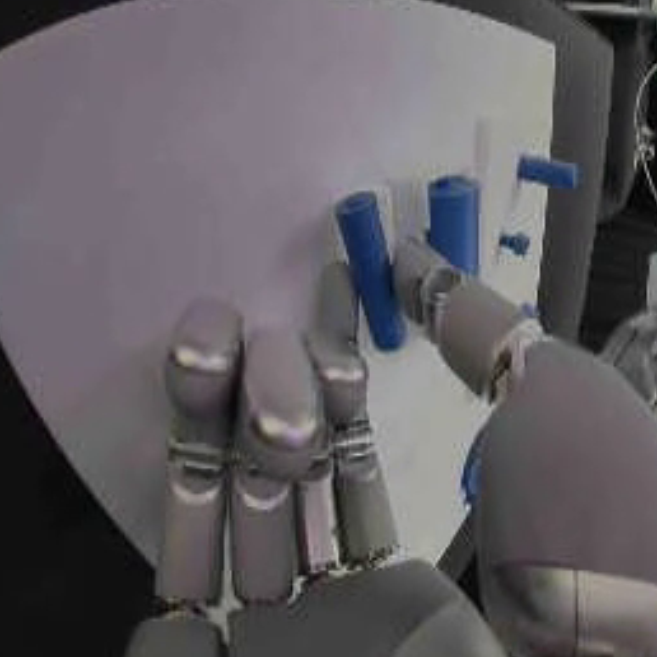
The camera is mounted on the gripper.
What distance is there between pixel [301, 258] and pixel [296, 159]?
A: 2.0in
B: 3.6in
C: 6.2in
D: 1.2in
D
Check if pixel [296, 159] is closer to camera than pixel [472, 233].
A: No
B: Yes
B
Need depth of pixel [238, 222] from the camera.
A: 1.0in
B: 2.1in
C: 4.3in
C
Depth of pixel [395, 85] from the viewer?
A: 1.2in
B: 2.5in
C: 5.3in
D: 0.6in
C
need distance pixel [314, 207] to pixel [472, 233]
A: 5.6in
B: 2.8in
B
I'd like the distance from the camera to pixel [301, 258].
A: 5.1in
B: 7.8in
A
Pixel [141, 306] vs pixel [314, 207]: is the first one farther from the camera?
A: Yes
B: No
B
